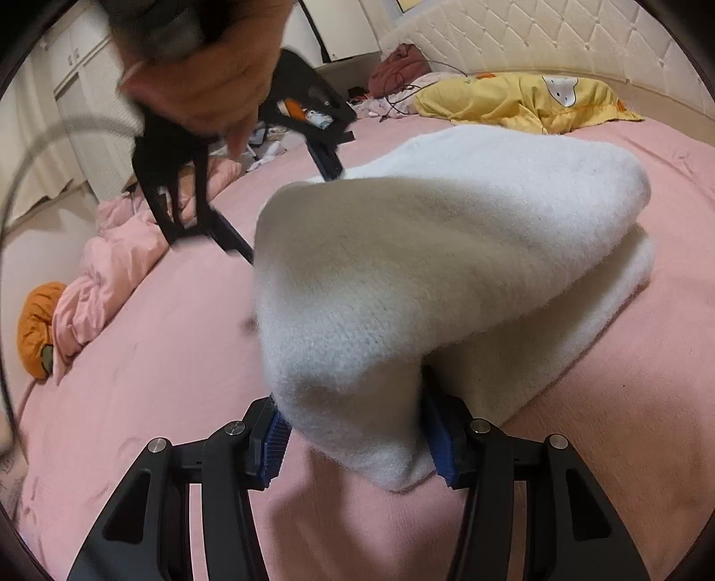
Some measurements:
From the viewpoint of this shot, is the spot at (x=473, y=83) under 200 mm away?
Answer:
Nope.
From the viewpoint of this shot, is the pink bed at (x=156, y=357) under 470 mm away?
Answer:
Yep.
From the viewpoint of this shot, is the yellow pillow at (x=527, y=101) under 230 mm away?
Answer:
Nope.
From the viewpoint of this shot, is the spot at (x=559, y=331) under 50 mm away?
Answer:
Nope.
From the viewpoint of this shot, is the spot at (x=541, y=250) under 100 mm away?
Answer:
Yep.
